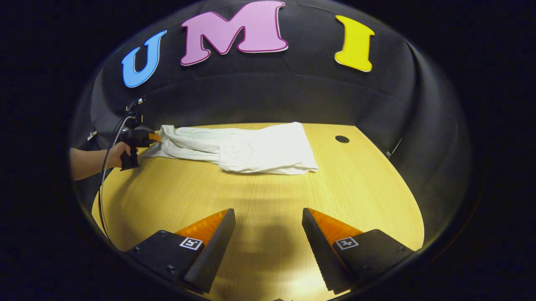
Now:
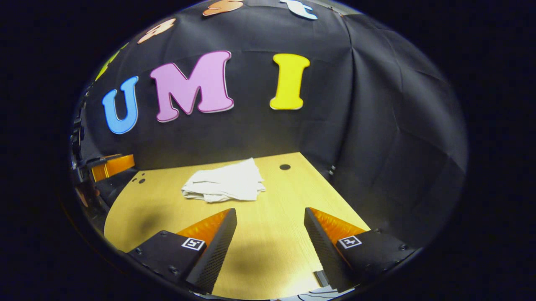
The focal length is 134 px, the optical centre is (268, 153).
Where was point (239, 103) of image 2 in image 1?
[294, 50]
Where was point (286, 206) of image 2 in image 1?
[350, 195]
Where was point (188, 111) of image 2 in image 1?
[224, 51]
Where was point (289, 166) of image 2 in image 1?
[346, 139]
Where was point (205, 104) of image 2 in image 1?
[248, 43]
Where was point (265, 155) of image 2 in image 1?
[316, 121]
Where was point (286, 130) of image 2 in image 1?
[348, 95]
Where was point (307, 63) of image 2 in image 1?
[372, 33]
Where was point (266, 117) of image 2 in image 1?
[328, 72]
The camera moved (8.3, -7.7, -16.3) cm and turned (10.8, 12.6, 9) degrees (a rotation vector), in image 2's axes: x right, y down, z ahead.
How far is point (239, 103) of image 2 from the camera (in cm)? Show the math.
Match in image 1: (294, 50)
Lens distortion: too large to triangulate
Depth by eye ≈ 52.4 cm
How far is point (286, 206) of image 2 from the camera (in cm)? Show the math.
Match in image 1: (350, 195)
Lens distortion: too large to triangulate
Depth by eye ≈ 41.8 cm
